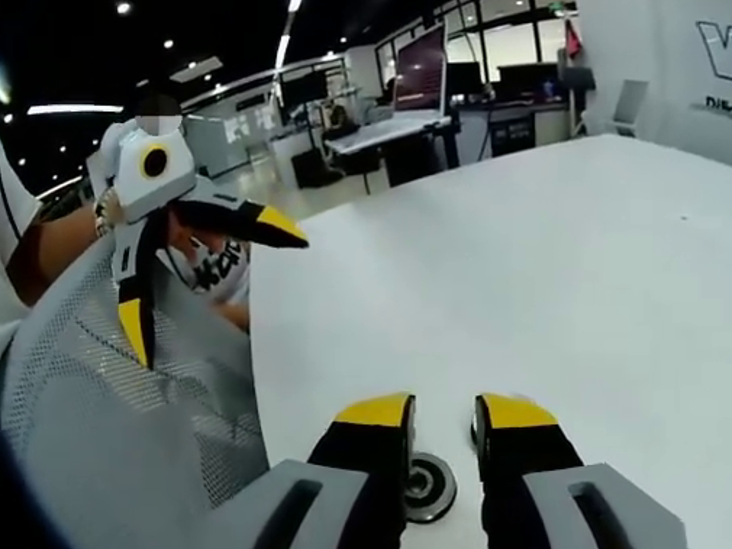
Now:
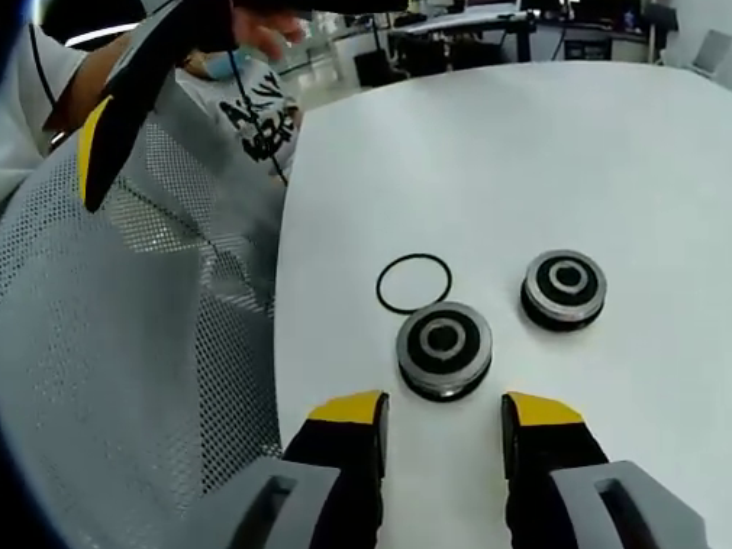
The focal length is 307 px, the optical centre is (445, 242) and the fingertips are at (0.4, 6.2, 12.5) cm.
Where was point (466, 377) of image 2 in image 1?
[439, 507]
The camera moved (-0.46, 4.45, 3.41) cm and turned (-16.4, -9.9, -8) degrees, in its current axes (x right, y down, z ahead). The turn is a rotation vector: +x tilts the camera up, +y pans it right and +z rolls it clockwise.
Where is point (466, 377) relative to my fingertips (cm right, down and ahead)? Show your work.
Match in image 1: (439, 507)
Lens distortion: too large to triangulate
Estimated depth ≈ 11.5 cm
Right of the camera ≈ 0.8 cm
Down from the camera ≈ 5.5 cm
Offset = (right, down, depth) − fingertips = (0.8, 5.5, 11.5) − (0.4, 6.2, 12.5) = (0.4, -0.7, -1.0) cm
Would the fingertips close on that exact spot? yes
